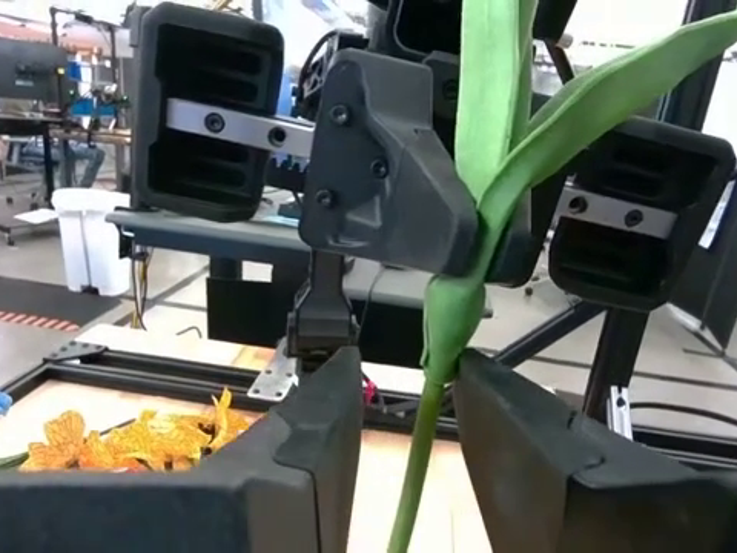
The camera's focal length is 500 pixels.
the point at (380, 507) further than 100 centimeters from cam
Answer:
no
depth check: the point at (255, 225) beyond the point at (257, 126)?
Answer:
yes
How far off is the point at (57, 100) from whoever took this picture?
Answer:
373 centimeters
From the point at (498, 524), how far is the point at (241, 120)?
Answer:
13 centimeters
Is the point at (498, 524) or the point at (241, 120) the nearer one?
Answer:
the point at (498, 524)
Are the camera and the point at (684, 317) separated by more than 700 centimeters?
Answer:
no
